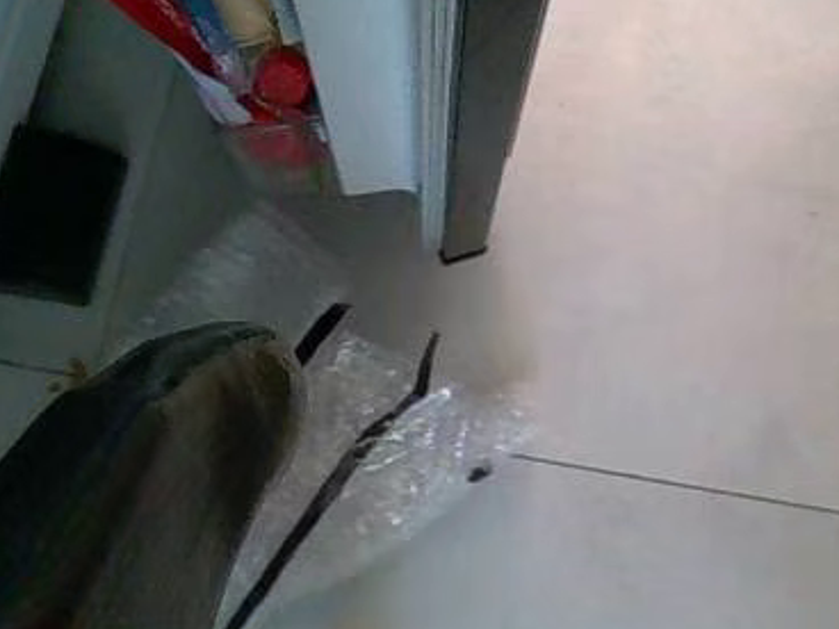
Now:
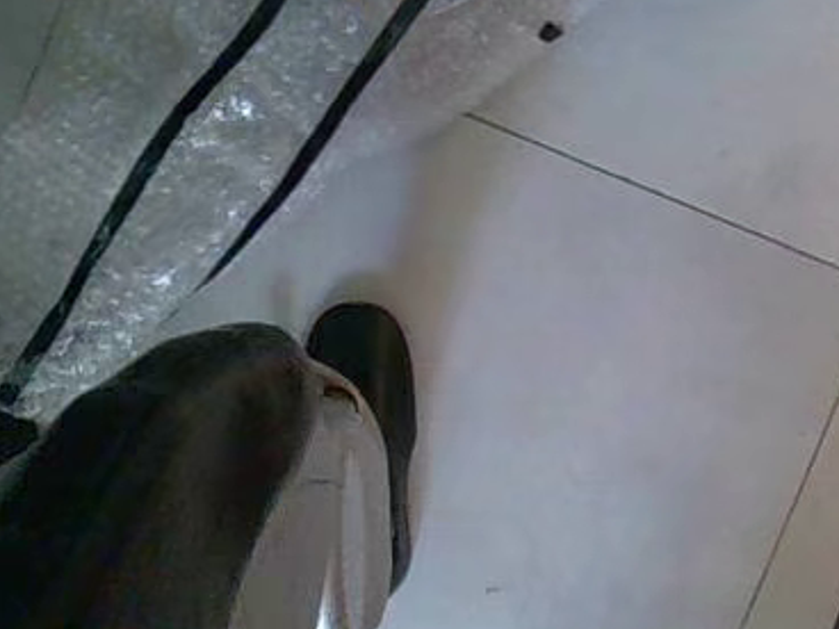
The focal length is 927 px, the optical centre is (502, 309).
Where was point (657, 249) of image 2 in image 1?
[677, 534]
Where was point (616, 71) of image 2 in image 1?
[601, 380]
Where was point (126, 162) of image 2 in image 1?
hidden
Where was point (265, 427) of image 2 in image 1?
on the gripper
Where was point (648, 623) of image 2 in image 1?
out of view
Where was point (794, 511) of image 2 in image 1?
out of view
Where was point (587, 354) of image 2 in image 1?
out of view
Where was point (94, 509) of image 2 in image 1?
on the gripper
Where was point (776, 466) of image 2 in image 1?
out of view
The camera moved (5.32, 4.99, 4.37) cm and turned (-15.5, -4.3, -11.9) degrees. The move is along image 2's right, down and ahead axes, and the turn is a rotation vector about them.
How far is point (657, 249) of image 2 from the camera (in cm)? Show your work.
Same point in image 1: (677, 534)
Lens distortion: small
With the camera's turn undone = (677, 534) rotated by (15.5, 4.3, 11.9) degrees = (719, 320)
Parallax in y = 320 - 249 = 71 px
Pixels from centre = 320 - 309 = 11 px
Depth = (focal length * move down - pixels from centre * move ahead) / parallax = (927 * 4.99 - 11 * 4.37) / 71 = (4625.73 - 48.07) / 71 = 4577.66 / 71 = 64.5 cm
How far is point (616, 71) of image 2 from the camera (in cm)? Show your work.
Same point in image 1: (601, 380)
Lens distortion: small
With the camera's turn undone = (601, 380) rotated by (15.5, 4.3, 11.9) degrees = (683, 155)
Parallax in y = 155 - 71 = 84 px
Pixels from centre = 155 - 309 = -154 px
Depth = (focal length * move down - pixels from centre * move ahead) / parallax = (927 * 4.99 - (-154) * 4.37) / 84 = (4625.73 - (-672.98)) / 84 = 5298.71 / 84 = 63.1 cm
